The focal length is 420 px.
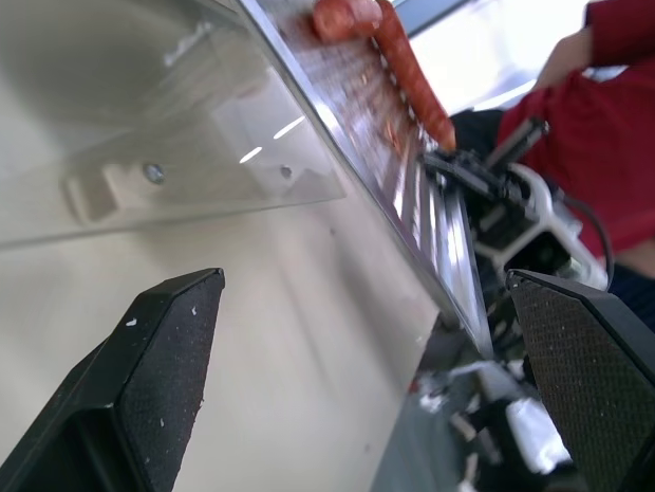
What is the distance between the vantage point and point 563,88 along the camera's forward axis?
87.2cm

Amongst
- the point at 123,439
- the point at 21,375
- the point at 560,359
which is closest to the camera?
the point at 123,439

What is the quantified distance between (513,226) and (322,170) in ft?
0.611

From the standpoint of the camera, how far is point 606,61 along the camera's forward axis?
856 millimetres

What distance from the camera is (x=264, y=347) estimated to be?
9.08 inches

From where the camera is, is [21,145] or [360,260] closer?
[21,145]

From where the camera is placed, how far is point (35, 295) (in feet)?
0.465

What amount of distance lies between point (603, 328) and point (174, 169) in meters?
0.208

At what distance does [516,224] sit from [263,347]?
0.171 meters

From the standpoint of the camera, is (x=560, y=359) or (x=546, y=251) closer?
(x=560, y=359)

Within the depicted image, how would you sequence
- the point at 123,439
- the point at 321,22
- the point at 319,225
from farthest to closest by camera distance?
the point at 319,225
the point at 321,22
the point at 123,439

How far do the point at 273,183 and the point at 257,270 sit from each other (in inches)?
3.20

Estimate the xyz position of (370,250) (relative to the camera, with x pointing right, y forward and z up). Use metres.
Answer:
(0.043, 0.414, -0.004)

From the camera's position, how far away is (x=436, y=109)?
0.875 ft

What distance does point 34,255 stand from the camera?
146 mm

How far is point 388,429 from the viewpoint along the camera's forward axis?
0.314m

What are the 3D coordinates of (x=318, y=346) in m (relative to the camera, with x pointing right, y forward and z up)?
(-0.006, 0.276, -0.067)

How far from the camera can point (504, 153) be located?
0.270 meters

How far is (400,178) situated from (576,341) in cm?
12.2

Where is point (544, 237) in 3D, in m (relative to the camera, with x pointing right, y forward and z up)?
(0.134, 0.254, 0.005)

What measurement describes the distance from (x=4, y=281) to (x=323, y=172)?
0.938ft

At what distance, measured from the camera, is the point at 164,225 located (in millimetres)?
202
